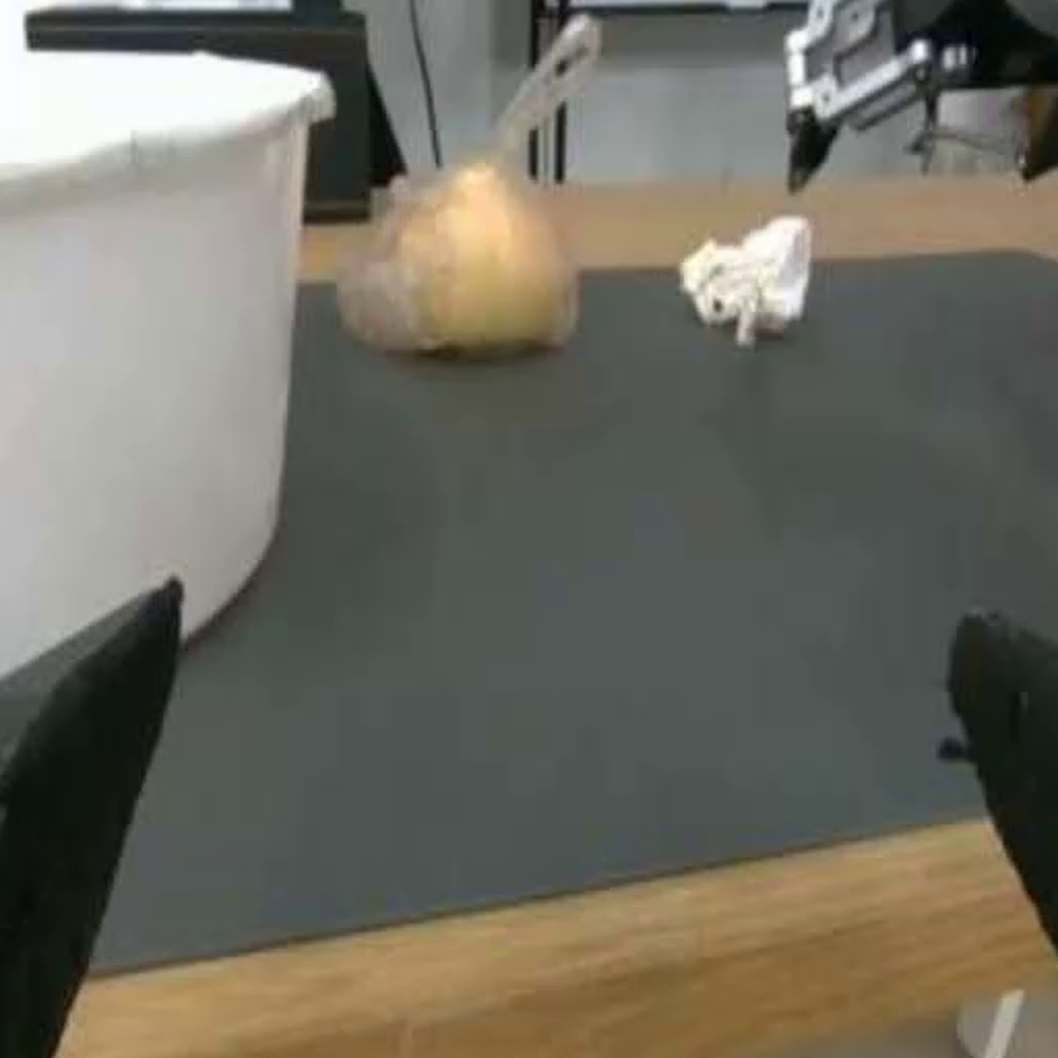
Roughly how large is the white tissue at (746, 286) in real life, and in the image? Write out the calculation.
Physical span ≈ 5.3 cm
Endpoints: (693, 304), (809, 266)
Span in the image = √((809 − 693)² + (304 − 266)²) = 122 px
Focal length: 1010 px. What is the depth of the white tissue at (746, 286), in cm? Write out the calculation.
Distance = focal length × physical span / span in the image = 1010 × 5.3 / 122 = 43.9 cm
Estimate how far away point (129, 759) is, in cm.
11.5
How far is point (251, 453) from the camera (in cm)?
25.0
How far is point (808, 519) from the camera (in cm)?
30.9
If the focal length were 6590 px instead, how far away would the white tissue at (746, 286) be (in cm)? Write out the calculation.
Distance = focal length × physical span / span in the image = 6590 × 5.3 / 122 = 286.3 cm
